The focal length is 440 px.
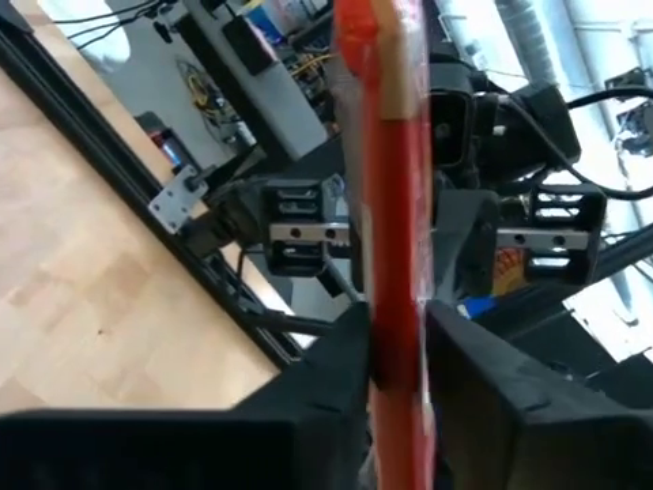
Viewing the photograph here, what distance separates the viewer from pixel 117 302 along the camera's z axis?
488 mm

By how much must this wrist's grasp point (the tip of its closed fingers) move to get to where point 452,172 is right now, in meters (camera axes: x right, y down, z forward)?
(0.055, -0.062, 0.142)

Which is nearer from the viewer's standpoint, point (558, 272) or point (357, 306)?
point (357, 306)

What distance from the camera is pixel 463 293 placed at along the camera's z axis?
22.2 centimetres

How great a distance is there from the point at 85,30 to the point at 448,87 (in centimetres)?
112.8

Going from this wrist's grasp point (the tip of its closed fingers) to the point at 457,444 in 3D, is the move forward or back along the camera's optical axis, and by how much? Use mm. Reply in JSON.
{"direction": "back", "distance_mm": 24}

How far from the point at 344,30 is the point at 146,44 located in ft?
11.274

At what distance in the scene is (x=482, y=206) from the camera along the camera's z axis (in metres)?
0.207

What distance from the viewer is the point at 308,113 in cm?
113.0

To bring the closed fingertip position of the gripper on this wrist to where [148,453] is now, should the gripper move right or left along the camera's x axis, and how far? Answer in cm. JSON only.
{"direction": "left", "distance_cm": 3.2}

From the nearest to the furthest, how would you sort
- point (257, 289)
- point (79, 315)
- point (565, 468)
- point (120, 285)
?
point (565, 468), point (79, 315), point (120, 285), point (257, 289)

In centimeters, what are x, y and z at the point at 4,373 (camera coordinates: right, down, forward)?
(-24.3, 9.8, 34.9)

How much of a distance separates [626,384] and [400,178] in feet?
8.571

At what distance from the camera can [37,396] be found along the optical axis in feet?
1.184

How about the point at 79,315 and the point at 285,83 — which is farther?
the point at 285,83

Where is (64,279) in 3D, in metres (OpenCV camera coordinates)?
(-0.253, 0.034, 0.444)

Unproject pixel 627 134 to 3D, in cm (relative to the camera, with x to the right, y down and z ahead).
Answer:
(252.0, -92.9, 349.0)

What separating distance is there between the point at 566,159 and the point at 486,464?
253 millimetres

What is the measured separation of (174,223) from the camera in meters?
0.630

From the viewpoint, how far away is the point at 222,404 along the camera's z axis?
549 millimetres

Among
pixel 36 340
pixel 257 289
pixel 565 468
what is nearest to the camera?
pixel 565 468

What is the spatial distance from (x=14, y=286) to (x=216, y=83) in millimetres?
627

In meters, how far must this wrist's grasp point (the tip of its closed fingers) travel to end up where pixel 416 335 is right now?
0.018

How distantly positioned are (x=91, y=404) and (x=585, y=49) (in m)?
4.546

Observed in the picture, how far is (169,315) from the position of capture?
0.551 m

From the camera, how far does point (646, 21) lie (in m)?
3.090

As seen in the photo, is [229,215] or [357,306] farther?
[229,215]
